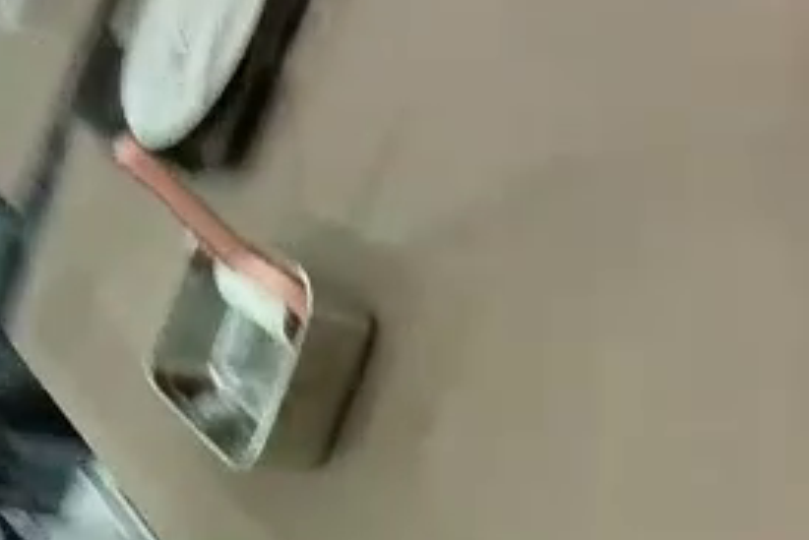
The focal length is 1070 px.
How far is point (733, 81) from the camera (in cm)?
46.7
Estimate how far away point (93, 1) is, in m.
1.818
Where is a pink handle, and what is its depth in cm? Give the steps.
Location: (225, 243)
Opposite edges: (114, 147), (305, 310)
Size in the image = sqrt((305 - 114)^2 + (310 - 147)^2) = 251 px
Real size ≈ 15.0 cm
Depth = focal length * real size / size in the image = 1070 * 15.0 / 251 = 63.9 cm
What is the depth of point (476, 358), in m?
0.573
